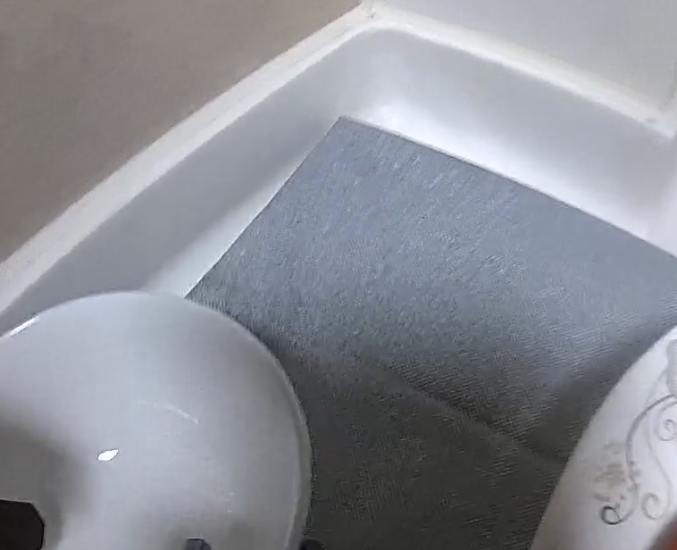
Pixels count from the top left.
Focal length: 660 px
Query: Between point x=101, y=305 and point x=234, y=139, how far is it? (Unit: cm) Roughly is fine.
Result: 12 centimetres
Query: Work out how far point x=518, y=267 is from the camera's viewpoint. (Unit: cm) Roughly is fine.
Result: 25 centimetres
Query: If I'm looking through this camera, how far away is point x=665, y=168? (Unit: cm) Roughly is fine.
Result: 26 centimetres
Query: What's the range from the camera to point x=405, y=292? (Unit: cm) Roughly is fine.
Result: 25 centimetres
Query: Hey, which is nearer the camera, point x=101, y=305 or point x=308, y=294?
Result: point x=101, y=305
